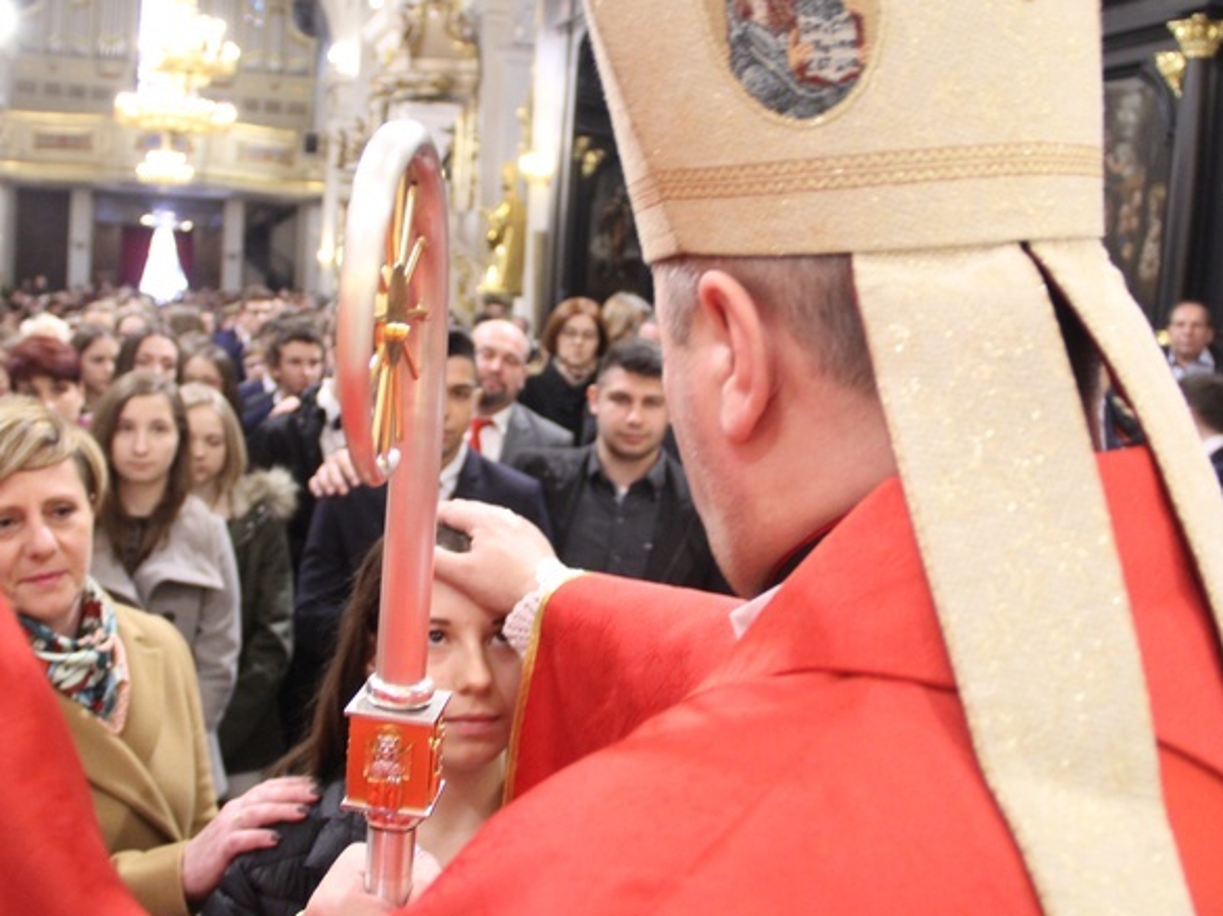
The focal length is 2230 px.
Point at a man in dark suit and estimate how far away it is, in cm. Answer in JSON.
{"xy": [366, 526], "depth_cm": 320.7}
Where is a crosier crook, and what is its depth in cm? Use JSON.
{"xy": [414, 472], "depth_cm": 142.7}
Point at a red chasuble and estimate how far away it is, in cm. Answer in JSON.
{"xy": [823, 758], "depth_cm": 126.3}
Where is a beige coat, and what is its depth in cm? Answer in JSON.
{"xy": [149, 768], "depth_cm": 234.2}
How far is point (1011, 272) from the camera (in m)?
1.359
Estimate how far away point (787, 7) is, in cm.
138.3
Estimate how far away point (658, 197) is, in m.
1.440
